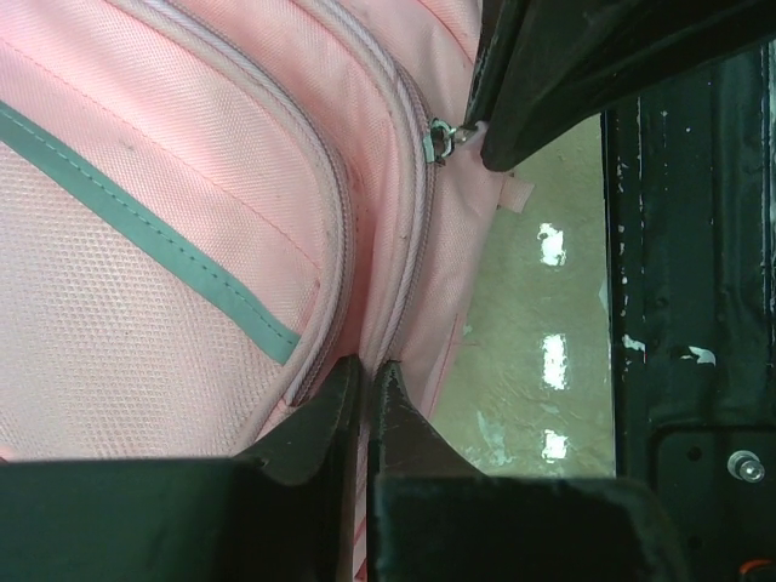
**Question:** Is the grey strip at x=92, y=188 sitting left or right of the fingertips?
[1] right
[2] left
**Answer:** 2

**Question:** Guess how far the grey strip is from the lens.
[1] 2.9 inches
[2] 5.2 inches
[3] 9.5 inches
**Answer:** 2

